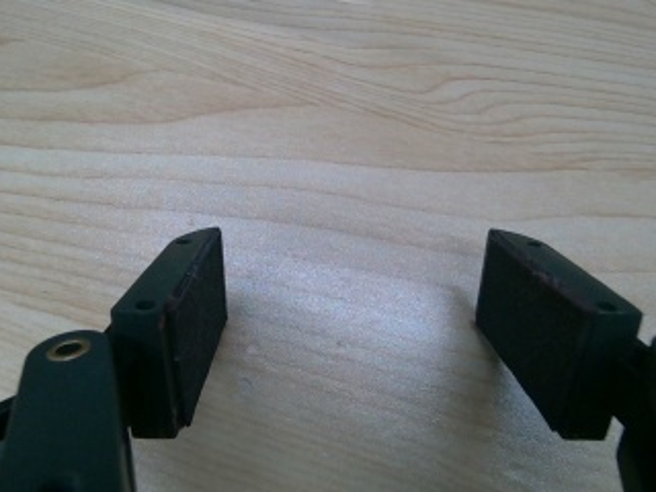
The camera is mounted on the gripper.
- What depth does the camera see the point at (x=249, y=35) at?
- 15.3 centimetres
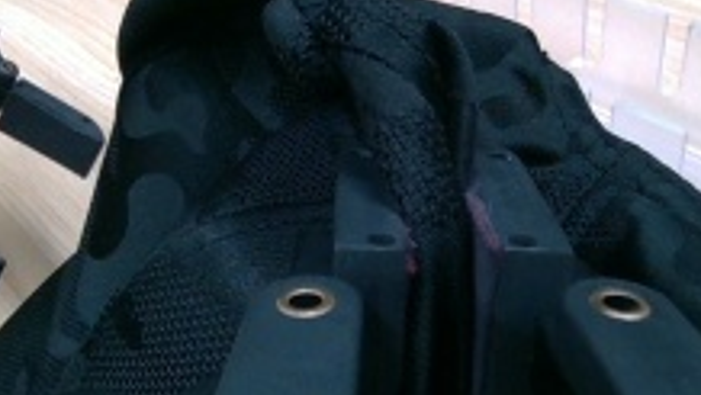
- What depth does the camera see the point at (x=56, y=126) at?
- 27.0 centimetres
